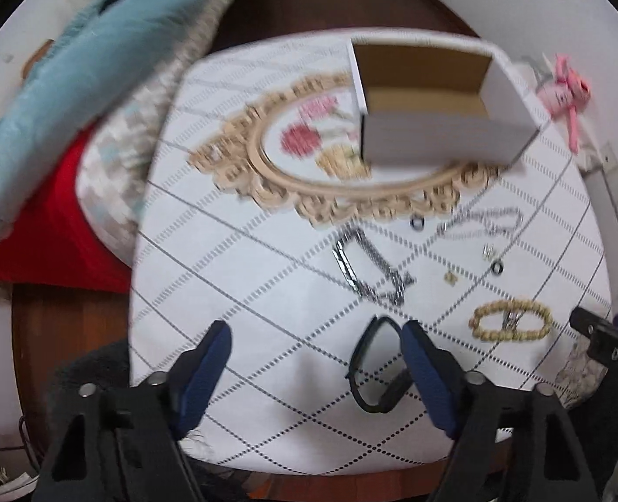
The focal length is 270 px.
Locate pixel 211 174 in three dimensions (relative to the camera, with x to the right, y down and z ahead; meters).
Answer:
(-0.106, -0.082, 0.269)

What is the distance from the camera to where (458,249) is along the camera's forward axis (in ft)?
0.695

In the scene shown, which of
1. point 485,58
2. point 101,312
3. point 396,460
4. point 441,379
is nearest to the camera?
point 441,379

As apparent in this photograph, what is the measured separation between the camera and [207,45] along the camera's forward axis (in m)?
0.459

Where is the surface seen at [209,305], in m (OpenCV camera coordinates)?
(-0.091, 0.050, 0.230)

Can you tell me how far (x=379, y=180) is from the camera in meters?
0.239

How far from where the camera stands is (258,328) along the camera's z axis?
8.61 inches

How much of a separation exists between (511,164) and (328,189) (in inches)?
8.29

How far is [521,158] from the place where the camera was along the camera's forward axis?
0.737ft

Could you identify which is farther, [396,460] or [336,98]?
[336,98]

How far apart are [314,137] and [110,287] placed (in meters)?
0.531

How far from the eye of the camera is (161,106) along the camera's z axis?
1.148ft

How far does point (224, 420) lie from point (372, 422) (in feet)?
0.426

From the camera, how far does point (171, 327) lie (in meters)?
0.230

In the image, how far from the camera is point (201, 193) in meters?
0.264

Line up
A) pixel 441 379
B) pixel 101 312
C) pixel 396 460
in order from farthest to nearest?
pixel 101 312 > pixel 396 460 > pixel 441 379

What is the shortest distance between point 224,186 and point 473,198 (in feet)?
0.820

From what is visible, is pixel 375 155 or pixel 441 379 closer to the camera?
pixel 441 379

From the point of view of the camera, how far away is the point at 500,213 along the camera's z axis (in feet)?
0.701

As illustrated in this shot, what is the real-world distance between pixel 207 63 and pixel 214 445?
520 mm

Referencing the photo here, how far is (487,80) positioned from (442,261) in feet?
0.780

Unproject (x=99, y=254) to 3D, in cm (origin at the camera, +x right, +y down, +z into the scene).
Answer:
(-32.6, 0.5, 32.3)

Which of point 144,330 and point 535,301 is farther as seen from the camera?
point 144,330
